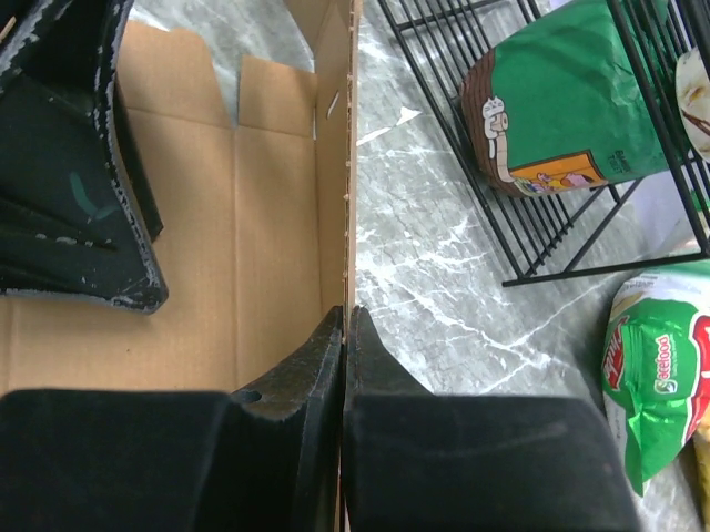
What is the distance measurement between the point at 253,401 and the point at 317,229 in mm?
190

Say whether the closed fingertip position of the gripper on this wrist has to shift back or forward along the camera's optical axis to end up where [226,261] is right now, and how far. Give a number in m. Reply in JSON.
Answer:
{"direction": "forward", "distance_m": 0.074}

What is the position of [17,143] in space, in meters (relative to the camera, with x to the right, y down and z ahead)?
(-0.086, -0.030, 0.107)

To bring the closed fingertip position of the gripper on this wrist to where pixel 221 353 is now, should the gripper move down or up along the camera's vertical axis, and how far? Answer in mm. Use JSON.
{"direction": "down", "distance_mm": 26}

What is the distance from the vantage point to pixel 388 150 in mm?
303

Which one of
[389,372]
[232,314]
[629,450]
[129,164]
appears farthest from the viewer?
[629,450]

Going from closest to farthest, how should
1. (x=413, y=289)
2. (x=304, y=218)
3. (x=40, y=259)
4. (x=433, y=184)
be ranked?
(x=40, y=259)
(x=304, y=218)
(x=413, y=289)
(x=433, y=184)

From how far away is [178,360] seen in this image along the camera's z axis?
0.203 m

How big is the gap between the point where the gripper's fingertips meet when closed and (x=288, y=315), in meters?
0.096

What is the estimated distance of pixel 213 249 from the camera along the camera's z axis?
0.220m

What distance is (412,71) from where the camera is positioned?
1.077 ft

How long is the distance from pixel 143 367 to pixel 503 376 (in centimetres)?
25.5

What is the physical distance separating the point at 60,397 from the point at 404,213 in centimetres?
27.7

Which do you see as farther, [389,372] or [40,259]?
[40,259]

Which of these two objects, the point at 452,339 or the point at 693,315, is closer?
the point at 452,339

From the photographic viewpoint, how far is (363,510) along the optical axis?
29 mm

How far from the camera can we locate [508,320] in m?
0.352

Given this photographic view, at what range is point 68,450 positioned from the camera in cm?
3.2

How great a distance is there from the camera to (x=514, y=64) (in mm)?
290

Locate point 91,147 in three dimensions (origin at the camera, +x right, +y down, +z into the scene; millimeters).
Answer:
(-73, -31, 115)

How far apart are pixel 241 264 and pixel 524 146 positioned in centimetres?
20.4

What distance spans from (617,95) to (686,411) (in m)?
0.266

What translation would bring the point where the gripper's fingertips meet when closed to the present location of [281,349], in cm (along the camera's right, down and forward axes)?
(-3.9, 2.8, 8.4)

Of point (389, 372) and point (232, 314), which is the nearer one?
point (389, 372)

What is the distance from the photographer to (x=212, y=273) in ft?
0.715

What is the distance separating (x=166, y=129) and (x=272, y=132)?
56mm

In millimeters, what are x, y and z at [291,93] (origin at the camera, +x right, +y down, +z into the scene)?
(-42, -100, 255)
